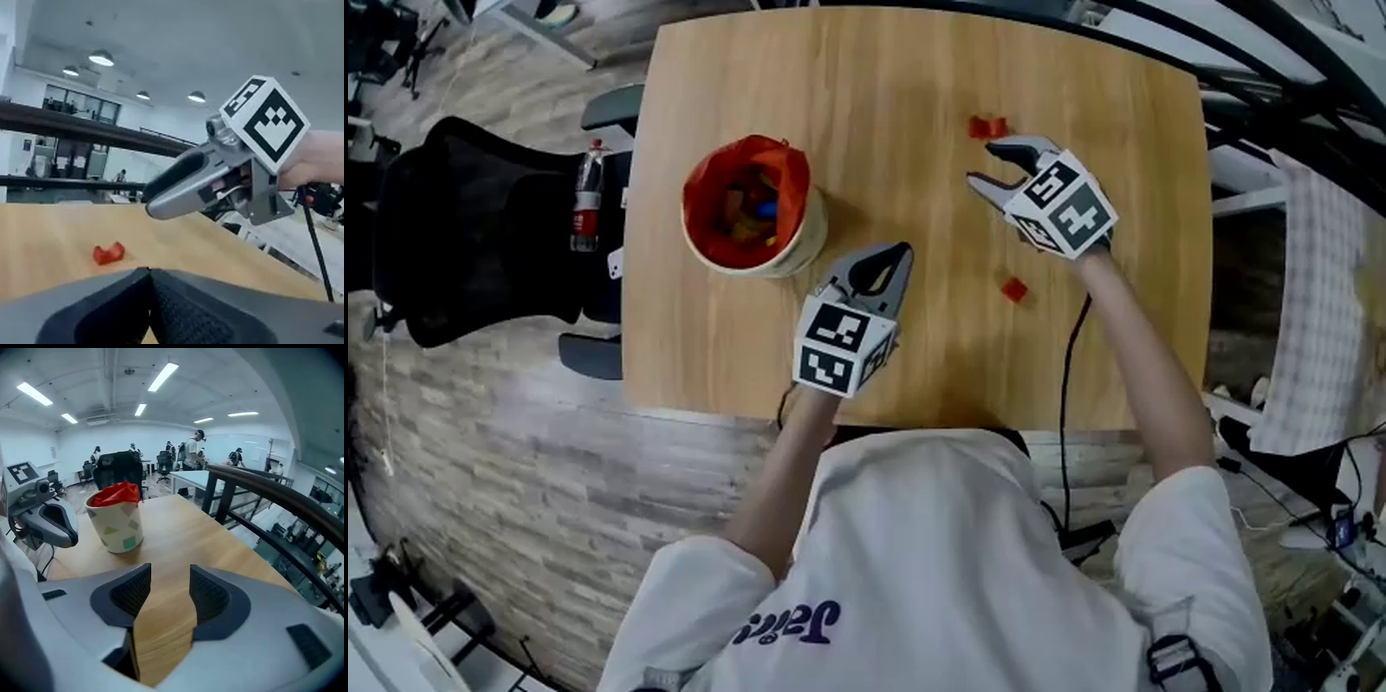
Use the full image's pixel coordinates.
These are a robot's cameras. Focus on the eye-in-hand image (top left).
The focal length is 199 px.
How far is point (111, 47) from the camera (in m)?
4.668
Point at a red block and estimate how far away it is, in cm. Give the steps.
Pixel: (108, 252)
Edge pixels: (92, 258), (124, 250)
Span in pixels = √((124 − 92)² + (258 − 250)²) = 33 px
Actual span ≈ 7.0 cm
Depth = focal length × actual span ÷ span in pixels = 199 × 7.0 ÷ 33 = 42.2 cm
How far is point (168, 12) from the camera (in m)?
3.067
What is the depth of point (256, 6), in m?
2.329
